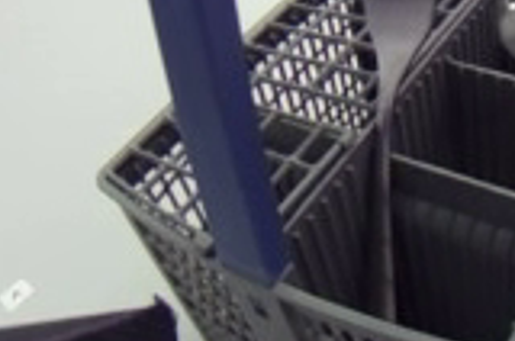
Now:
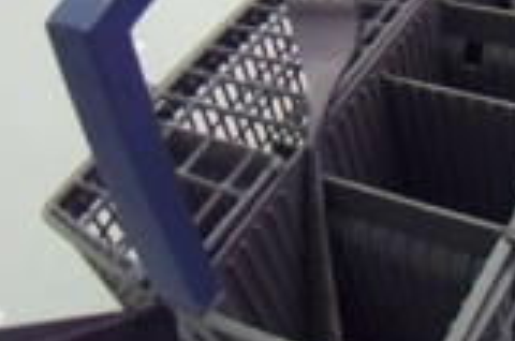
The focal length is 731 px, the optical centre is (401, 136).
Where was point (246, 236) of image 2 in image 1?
[313, 209]
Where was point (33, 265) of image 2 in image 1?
[64, 243]
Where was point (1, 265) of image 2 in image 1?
[31, 240]
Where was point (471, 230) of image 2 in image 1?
out of view
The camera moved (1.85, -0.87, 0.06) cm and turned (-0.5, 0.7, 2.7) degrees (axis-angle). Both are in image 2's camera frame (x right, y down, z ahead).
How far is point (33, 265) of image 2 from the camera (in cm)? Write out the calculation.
In image 1: (64, 243)
Lens distortion: too large to triangulate
Depth by eye ~ 36.9 cm
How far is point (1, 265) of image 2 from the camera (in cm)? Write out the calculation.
In image 1: (31, 240)
Lens distortion: too large to triangulate
Depth by eye ~ 37.3 cm
